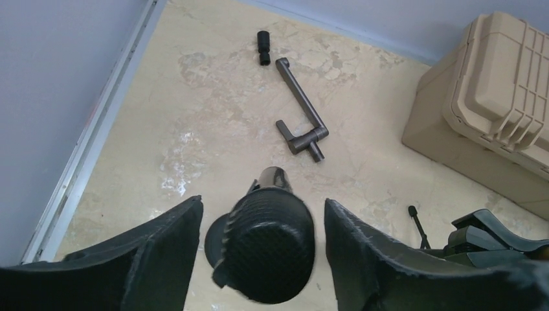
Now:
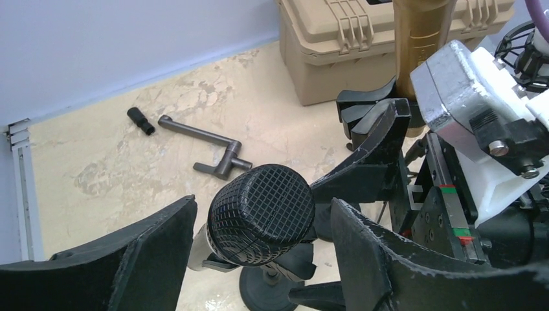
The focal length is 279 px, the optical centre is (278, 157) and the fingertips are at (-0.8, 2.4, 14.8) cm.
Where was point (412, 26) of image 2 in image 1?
out of view
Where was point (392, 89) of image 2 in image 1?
[535, 249]
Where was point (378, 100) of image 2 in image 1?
[513, 248]
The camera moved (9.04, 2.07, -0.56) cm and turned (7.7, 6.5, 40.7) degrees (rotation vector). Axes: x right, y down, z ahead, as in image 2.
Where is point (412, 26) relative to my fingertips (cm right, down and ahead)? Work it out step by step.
Match in image 1: out of view, so can't triangulate
Estimated depth ≈ 17.4 cm
Right of the camera ≈ 8.5 cm
Down from the camera ≈ -8.3 cm
From the fingertips = (right, down, depth) - fingertips = (8.5, -8.3, 17.4) - (-0.8, 2.4, 14.8) = (9.3, -10.7, 2.6) cm
Would closing now pinch that exact spot? no
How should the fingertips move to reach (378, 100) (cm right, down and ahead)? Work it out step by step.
Match in image 1: (513, 248)
Lens distortion: small
Corrected for the turn = (513, 248) rotated by (-7.7, -6.5, -40.7) degrees = (481, 122)
Shift in x = 481 - 378 = 103 px
Pixels from centre = 481 - 278 = 203 px
Depth = (focal length · move right - pixels from centre · move ahead) / shift = (279 · 9.04 - 203 · (-0.56)) / 103 = (2522.16 - (-113.68)) / 103 = 2635.84 / 103 = 25.6 cm
Right of the camera = (x - centre x) · depth / focal length = (378 - 278) · 25.6 / 279 = 9.2 cm
Down from the camera = (y - centre y) · depth / focal length = (100 - 157) · 25.6 / 279 = -5.2 cm
From the fingertips = (right, down, depth) - fingertips = (9.2, -5.2, 25.6) - (-0.8, 2.4, 14.8) = (10.0, -7.6, 10.8) cm
Would closing now pinch that exact spot? no
